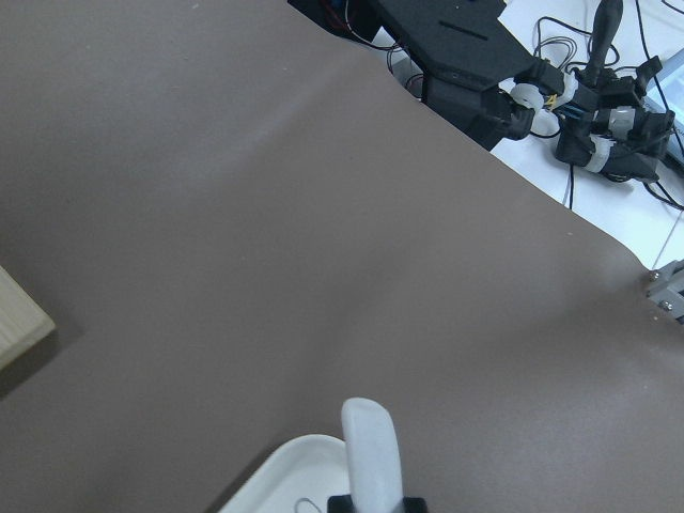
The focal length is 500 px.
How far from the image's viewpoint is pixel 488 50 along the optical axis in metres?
0.486

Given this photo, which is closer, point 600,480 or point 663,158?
point 600,480

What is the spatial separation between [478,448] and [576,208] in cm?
36.4

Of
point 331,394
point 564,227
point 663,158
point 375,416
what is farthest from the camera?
point 663,158

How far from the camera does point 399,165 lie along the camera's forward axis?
419 mm

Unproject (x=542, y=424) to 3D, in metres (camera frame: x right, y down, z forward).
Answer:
(0.136, 0.112, 0.337)

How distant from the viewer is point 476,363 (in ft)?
1.144

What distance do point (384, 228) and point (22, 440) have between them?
0.269 metres

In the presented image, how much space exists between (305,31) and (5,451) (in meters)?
0.408

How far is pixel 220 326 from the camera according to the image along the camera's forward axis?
32.6cm

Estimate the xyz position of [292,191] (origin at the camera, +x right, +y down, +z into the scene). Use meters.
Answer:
(-0.039, -0.053, 0.387)

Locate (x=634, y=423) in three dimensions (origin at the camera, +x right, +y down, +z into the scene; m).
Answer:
(0.206, 0.116, 0.350)

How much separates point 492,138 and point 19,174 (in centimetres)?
42.6

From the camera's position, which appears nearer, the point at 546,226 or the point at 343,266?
the point at 343,266

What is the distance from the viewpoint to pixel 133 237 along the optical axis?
344mm

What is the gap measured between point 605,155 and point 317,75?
1.166 ft

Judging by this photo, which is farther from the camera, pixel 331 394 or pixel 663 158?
pixel 663 158

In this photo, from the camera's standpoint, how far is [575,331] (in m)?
0.376

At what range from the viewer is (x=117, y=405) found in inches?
11.52

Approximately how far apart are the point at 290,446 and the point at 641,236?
497 mm

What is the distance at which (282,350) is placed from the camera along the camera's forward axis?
1.074 feet

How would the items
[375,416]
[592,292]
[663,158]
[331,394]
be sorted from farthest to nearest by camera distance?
[663,158], [592,292], [331,394], [375,416]

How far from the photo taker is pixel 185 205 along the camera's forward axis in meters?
0.363
